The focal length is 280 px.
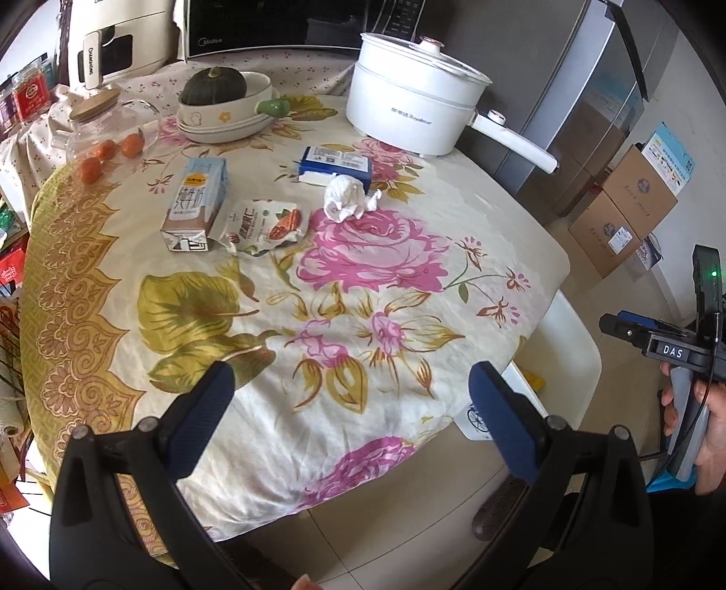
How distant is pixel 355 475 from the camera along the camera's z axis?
193 millimetres

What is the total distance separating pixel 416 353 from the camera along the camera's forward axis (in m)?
0.239

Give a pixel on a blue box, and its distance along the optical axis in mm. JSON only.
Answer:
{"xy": [336, 164], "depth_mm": 326}

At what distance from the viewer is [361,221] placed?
1.028ft

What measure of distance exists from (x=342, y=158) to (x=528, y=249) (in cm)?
30.7

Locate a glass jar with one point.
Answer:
[105, 132]

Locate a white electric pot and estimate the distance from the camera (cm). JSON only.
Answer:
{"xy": [409, 114], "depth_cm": 35.6}

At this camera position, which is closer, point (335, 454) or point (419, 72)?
point (335, 454)

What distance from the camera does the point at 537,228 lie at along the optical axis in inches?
16.13

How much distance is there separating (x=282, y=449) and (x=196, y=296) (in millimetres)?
151

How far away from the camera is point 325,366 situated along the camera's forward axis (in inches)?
8.70

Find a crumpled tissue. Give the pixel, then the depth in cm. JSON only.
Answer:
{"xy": [347, 200], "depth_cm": 29.3}

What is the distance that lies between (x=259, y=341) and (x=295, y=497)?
0.132 m

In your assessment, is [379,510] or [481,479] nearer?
[379,510]

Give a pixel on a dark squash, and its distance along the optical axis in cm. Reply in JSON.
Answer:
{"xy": [215, 86], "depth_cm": 28.0}

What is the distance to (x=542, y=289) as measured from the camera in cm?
32.4

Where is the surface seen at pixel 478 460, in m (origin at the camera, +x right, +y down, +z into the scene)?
(0.277, 0.380, 0.472)

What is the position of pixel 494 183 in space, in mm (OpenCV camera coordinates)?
(273, -195, 457)

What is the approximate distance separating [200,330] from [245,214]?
0.132 m

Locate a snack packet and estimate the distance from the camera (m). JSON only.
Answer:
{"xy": [266, 225], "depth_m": 0.278}

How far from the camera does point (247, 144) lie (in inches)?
14.18

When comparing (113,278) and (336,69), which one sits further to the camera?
(336,69)

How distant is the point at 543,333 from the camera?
457mm
